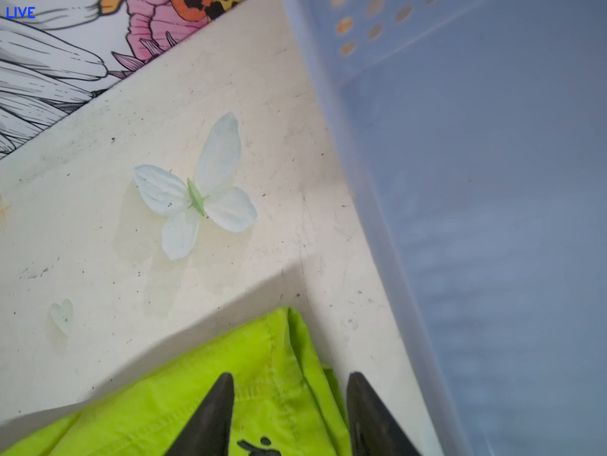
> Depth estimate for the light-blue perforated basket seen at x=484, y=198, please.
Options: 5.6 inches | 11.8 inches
5.6 inches
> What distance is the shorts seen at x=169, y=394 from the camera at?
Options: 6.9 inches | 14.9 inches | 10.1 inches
6.9 inches
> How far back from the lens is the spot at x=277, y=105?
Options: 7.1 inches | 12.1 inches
7.1 inches
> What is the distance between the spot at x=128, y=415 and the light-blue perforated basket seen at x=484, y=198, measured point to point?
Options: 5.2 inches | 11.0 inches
11.0 inches
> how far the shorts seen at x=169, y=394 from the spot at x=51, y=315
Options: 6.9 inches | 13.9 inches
6.9 inches
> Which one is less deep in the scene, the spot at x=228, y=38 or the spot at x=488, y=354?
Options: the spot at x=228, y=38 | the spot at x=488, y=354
the spot at x=488, y=354
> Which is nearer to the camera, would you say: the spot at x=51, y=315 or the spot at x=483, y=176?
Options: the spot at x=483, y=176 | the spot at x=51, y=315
the spot at x=483, y=176
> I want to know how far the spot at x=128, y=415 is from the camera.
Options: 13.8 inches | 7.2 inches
7.2 inches
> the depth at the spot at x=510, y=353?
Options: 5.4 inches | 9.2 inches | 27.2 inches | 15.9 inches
5.4 inches
